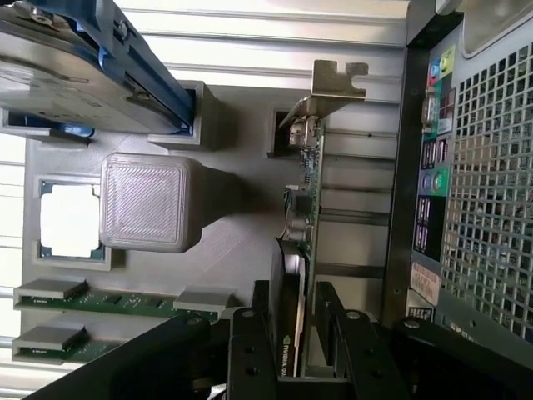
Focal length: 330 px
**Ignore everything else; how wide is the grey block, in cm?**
3.0 centimetres

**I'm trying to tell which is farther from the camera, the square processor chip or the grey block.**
the square processor chip

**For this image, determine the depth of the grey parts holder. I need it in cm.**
23.8 centimetres

